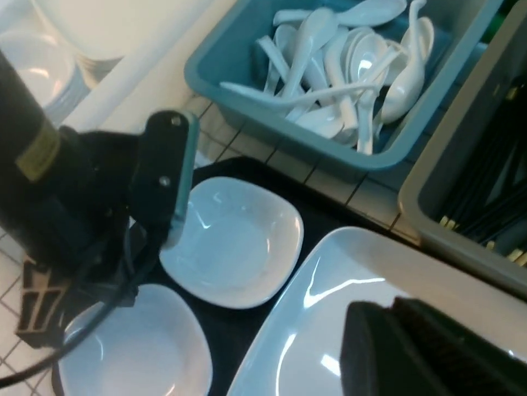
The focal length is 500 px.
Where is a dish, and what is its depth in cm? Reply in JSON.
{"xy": [141, 358], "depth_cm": 44.6}
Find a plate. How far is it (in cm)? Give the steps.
Location: (229, 262)
Edge pixels: (206, 301), (262, 189)
Apparent size = √((262 - 206)² + (301 - 189)²) = 125 px
True size ≈ 12.2 cm
Distance = focal length × true size / apparent size = 500 × 12.2 / 125 = 48.8 cm
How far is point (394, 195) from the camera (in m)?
0.499
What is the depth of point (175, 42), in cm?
45.8
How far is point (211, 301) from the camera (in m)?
0.450
